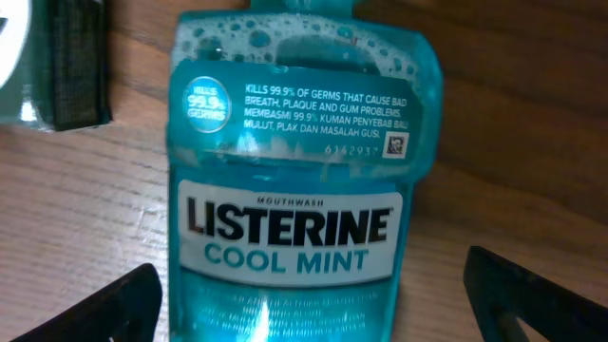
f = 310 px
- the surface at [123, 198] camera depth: 4 inches.
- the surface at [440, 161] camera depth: 4 inches.
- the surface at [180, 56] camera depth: 3 inches.
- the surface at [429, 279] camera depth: 5 inches.
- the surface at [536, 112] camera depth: 4 inches.
